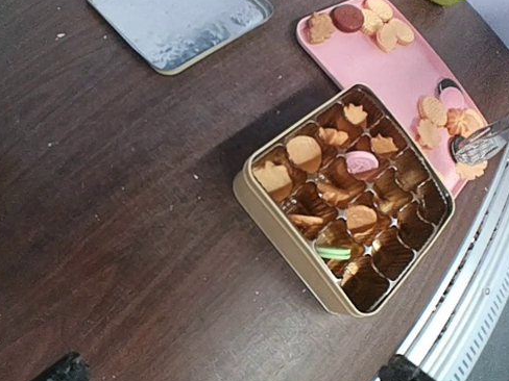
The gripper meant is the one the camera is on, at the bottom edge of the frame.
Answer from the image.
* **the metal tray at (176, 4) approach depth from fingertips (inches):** 15
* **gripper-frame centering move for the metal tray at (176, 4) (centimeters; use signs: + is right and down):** -7, -15
